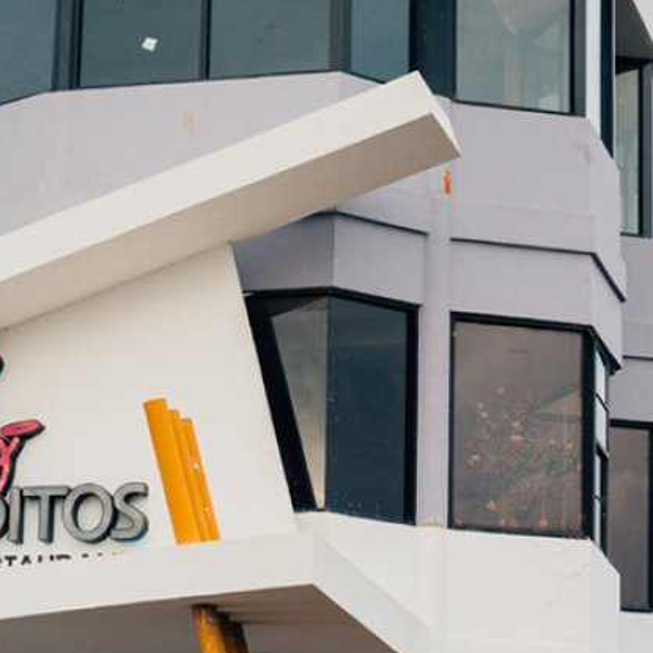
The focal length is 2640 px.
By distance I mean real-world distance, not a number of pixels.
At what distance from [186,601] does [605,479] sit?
7161 millimetres

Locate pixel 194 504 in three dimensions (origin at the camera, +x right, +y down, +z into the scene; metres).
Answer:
(-1.11, 1.49, 22.15)

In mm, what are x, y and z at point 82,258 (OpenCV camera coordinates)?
(-2242, -622, 24226)

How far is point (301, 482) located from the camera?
977 inches

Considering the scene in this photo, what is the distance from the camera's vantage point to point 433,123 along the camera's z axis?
77.3 feet

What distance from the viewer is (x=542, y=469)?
25852 mm

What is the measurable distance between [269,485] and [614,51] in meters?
8.21

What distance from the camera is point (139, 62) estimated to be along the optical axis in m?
26.5

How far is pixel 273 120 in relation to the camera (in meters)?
25.8

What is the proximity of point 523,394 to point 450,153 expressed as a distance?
295 centimetres

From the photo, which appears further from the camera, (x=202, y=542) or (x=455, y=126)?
(x=455, y=126)

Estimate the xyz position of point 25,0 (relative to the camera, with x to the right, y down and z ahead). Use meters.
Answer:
(-3.13, -3.39, 27.43)

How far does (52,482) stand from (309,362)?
2672mm

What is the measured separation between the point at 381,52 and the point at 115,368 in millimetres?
4315

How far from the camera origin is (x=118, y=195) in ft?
78.8

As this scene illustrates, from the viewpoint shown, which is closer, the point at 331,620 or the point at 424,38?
the point at 331,620

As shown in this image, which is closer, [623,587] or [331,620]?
[331,620]

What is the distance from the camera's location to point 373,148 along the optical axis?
23782 mm

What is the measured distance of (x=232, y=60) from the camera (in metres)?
26.3

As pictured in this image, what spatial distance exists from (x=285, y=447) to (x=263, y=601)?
3433 millimetres

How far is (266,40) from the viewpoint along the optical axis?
2621cm
